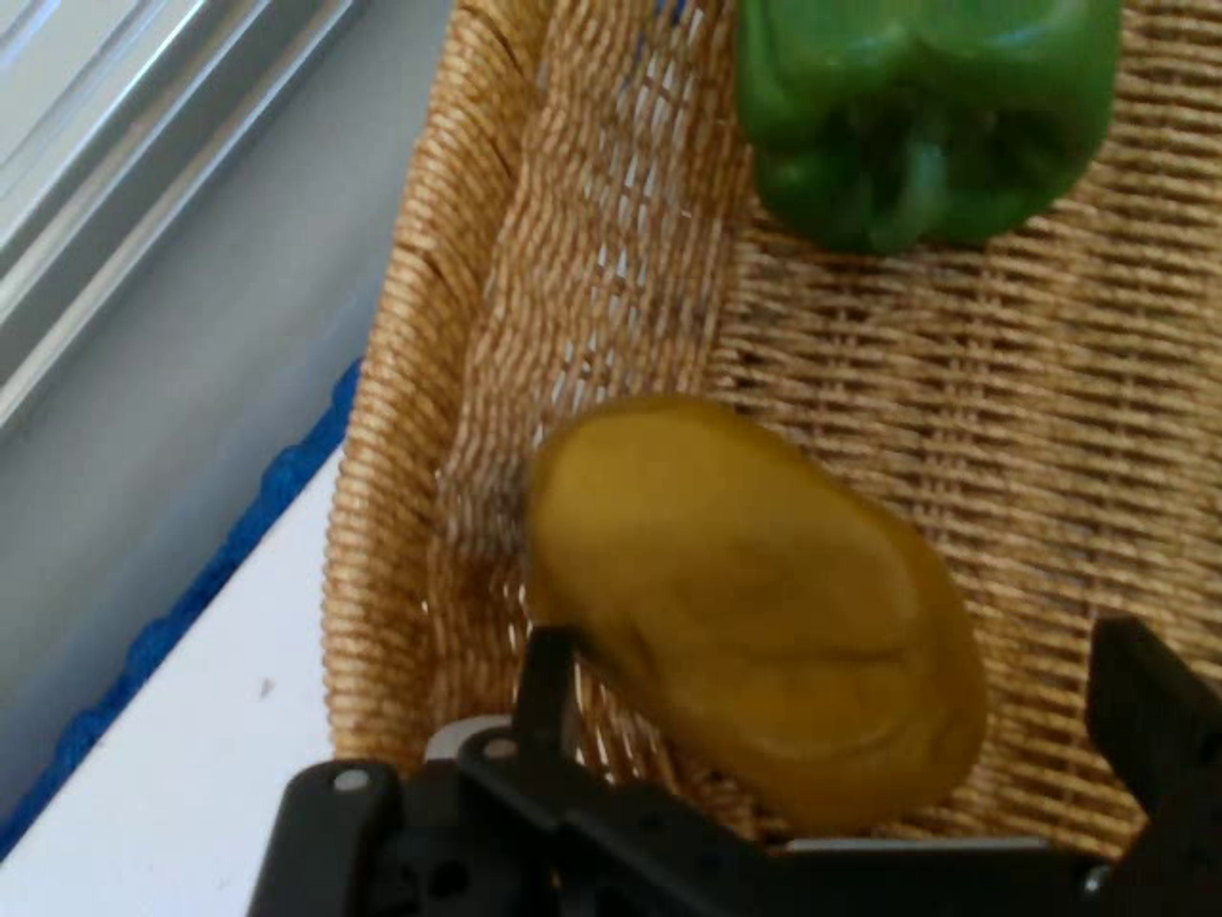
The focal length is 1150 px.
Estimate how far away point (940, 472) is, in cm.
22.9
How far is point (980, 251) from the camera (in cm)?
23.8
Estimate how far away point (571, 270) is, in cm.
23.0
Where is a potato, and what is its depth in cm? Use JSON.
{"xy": [755, 602], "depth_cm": 18.5}
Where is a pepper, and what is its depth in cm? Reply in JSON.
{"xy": [927, 106], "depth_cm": 19.5}
